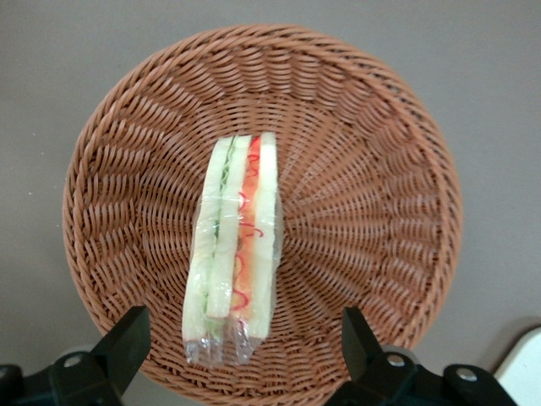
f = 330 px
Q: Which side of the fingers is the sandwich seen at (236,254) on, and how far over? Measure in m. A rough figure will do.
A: Left by 0.01 m
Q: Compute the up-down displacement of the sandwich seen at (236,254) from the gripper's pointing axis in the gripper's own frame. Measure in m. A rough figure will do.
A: Up by 0.02 m
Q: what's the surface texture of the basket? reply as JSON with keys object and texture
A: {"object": "basket", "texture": "woven"}
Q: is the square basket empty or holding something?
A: It's round, not square, and it's holding something.
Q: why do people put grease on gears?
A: Grease cuts friction and wear between the gear teeth.
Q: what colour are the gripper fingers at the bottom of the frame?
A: The gripper fingers are black.
